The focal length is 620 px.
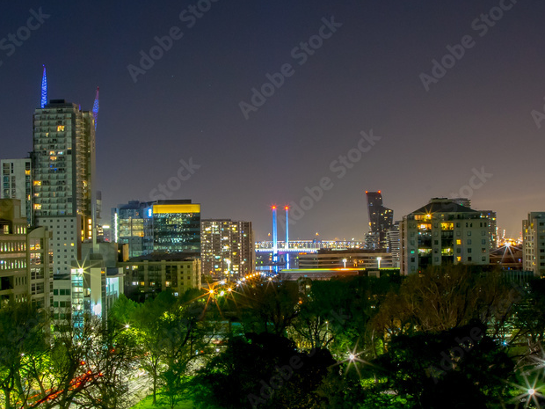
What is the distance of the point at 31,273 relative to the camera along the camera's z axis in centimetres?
5520

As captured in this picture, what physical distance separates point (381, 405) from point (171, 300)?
31245 millimetres

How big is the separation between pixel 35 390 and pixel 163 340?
25.4ft

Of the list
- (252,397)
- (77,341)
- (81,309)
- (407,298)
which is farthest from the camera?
(81,309)

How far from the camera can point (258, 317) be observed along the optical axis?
1481 inches

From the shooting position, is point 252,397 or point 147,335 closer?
point 252,397

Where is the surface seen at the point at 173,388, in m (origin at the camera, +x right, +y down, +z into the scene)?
(-5.01, 9.28, 31.15)

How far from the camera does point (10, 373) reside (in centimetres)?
2319

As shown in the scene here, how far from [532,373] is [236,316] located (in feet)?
84.9

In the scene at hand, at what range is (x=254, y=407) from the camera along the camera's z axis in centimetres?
2243

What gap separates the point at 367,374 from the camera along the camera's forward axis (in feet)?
79.2

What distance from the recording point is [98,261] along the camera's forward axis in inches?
2763

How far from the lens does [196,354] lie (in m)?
36.9

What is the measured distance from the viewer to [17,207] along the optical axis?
53313 millimetres

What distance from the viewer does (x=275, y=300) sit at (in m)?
36.9

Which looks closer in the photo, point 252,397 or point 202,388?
point 252,397

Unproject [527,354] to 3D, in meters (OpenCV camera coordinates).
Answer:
(14.00, 8.24, 35.34)

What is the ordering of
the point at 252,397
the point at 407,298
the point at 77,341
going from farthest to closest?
the point at 407,298 > the point at 77,341 > the point at 252,397

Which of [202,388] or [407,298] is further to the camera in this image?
[407,298]

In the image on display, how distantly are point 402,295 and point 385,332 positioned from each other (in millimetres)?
2988

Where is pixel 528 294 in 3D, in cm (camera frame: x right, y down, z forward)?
(1750, 616, 4405)

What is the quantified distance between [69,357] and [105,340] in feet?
13.5

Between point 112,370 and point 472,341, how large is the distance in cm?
1468
